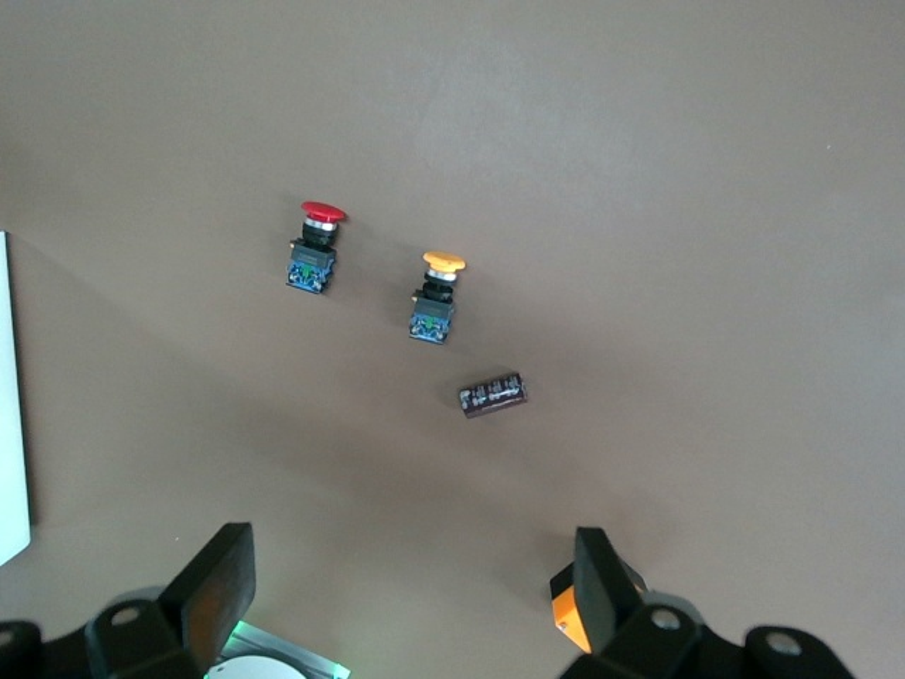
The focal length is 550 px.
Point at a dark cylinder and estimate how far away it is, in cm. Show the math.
Location: (494, 395)
Edge pixels: (459, 404), (523, 385)
Size in the image = sqrt((523 - 459)^2 + (404 - 385)^2) = 67 px
True size: about 6.4 cm
Distance from the camera = focal length * true size / size in the image = 550 * 6.4 / 67 = 52.5 cm
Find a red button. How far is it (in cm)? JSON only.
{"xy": [314, 249], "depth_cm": 49.1}
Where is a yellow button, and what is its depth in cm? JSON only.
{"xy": [437, 300], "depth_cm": 49.9}
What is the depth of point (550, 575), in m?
0.594
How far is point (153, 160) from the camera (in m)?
0.507
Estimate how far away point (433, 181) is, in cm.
49.5
